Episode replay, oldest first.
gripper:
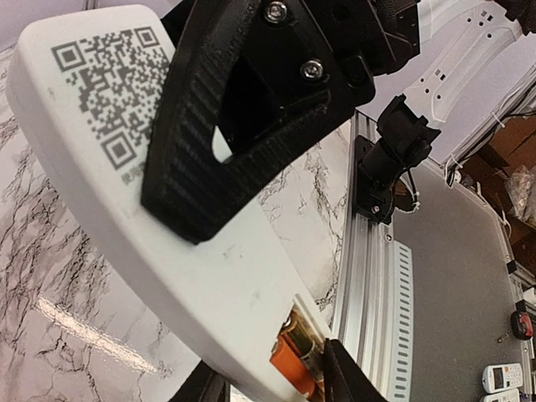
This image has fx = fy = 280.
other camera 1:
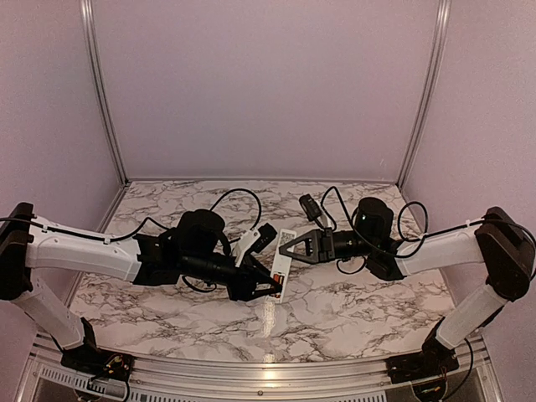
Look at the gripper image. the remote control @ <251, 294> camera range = 6.5 cm
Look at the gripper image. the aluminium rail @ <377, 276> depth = 34.6 cm
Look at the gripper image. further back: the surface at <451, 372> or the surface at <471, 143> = The surface at <471, 143>
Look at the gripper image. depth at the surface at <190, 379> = 6.7 cm
